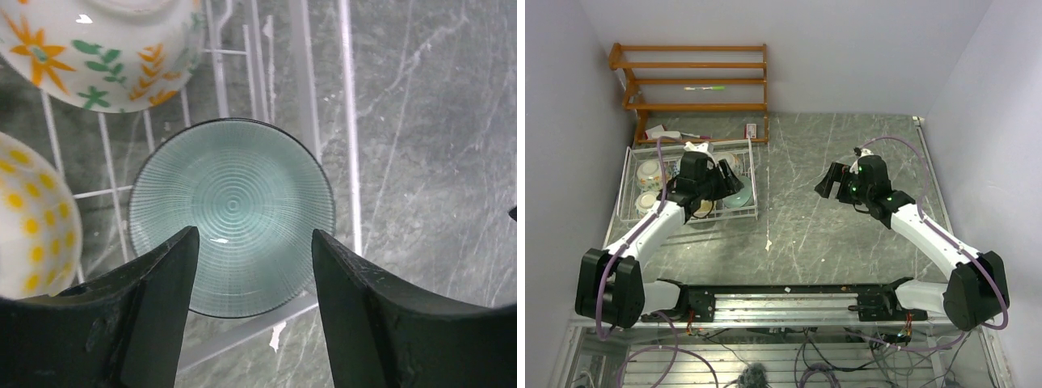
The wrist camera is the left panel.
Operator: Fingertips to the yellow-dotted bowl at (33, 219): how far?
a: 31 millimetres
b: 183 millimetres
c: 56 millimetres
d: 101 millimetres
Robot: d
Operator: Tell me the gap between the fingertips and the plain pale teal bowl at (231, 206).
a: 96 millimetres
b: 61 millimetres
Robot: b
